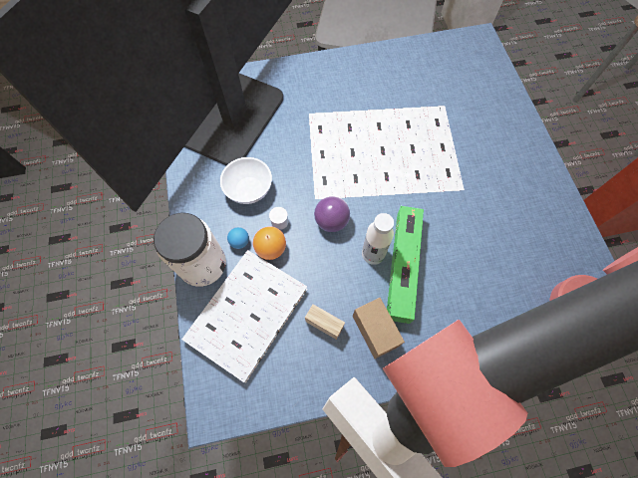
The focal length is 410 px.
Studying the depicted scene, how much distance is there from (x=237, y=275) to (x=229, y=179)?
0.652ft

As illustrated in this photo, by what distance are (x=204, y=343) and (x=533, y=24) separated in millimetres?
2436

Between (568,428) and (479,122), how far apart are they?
121.9cm

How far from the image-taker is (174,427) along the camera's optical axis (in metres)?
1.461

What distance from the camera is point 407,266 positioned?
0.713 meters

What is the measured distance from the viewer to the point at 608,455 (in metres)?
1.422

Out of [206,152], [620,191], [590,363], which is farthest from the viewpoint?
[620,191]

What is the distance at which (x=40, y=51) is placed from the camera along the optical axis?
1.454ft

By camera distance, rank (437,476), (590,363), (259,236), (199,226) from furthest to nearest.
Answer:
(259,236) > (199,226) > (437,476) > (590,363)

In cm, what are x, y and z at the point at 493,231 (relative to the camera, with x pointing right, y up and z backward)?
(33.3, 1.4, -78.0)

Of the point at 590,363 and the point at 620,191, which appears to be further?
the point at 620,191

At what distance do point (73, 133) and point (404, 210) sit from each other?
1.745 feet

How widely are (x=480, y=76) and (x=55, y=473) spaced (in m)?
1.800

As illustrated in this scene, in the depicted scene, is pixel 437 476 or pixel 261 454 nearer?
pixel 437 476

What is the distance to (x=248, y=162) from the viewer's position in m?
0.806

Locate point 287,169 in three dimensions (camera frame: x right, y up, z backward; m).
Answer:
(-0.064, 0.141, -0.833)

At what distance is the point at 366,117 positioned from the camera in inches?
34.75

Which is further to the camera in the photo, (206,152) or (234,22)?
(206,152)

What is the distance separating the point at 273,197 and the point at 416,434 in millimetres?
551

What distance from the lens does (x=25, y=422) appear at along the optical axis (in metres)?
1.469

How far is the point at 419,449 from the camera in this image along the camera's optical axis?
0.362 meters

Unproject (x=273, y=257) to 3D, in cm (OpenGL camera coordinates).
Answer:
(-8.1, -3.3, -72.9)

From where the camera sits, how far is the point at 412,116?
0.883 metres
